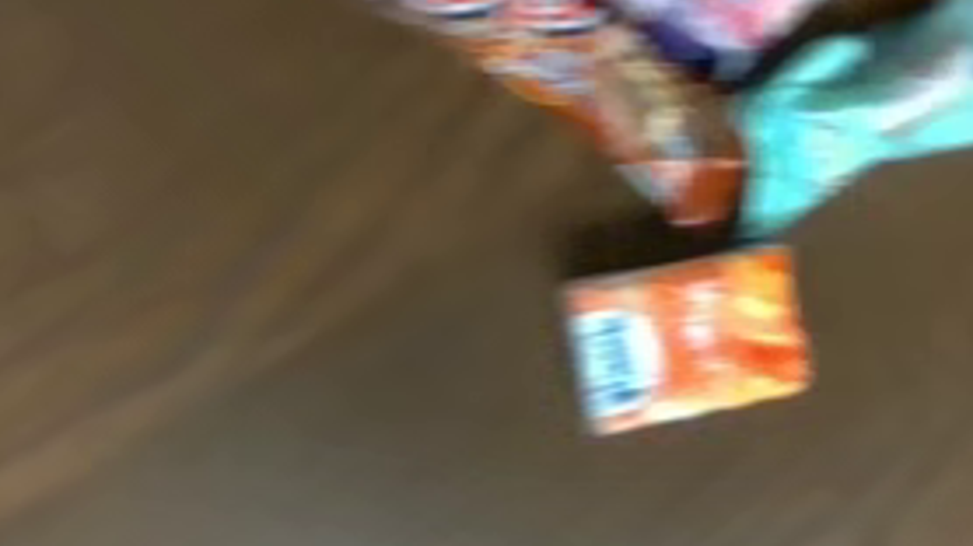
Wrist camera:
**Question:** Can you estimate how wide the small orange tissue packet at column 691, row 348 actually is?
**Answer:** I'd put it at 5 centimetres.

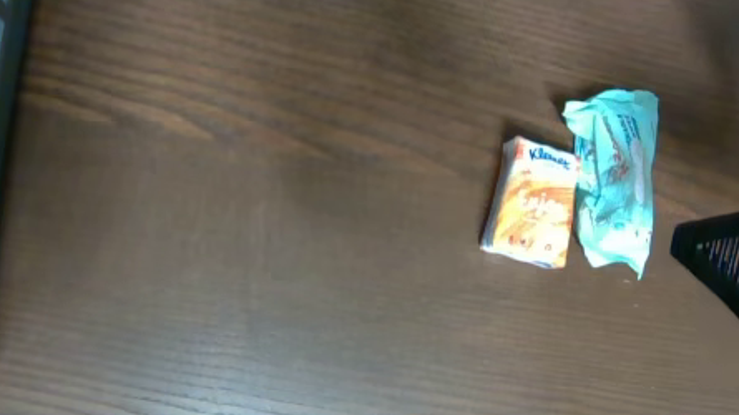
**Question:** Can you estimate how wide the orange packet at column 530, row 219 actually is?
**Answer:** I'd put it at 5 centimetres.

